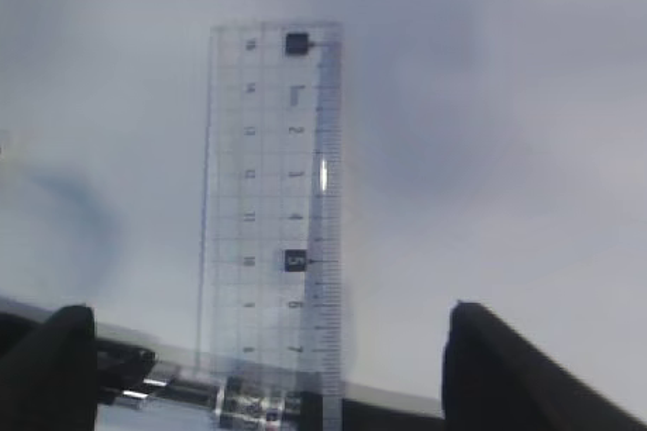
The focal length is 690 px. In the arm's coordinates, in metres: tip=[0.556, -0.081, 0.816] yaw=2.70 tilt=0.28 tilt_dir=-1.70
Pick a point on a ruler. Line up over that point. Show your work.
Ruler: pixel (269, 310)
Spot straight below the gripper: (283, 287)
Offset right in the image ≈ -0.003 m
Offset up in the image ≈ -0.006 m
Image right, in the arm's axes = (cos(yaw), sin(yaw)) = (cos(2.70), sin(2.70)) = (-0.904, 0.427)
Image up, in the arm's axes = (-sin(yaw), cos(yaw)) = (-0.427, -0.904)
Move = offset right × image right + offset up × image up = -0.003 × (-0.904, 0.427) + (-0.006) × (-0.427, -0.904) = (0.005, 0.004) m
Target = tip + move = (0.556, -0.081) + (0.005, 0.004) = (0.561, -0.077) m
Length of the move = √(0.005² + 0.004²) = 0.006 m
Lined up to begin with (within 0.02 m)? 0.006 < 0.02, so yes
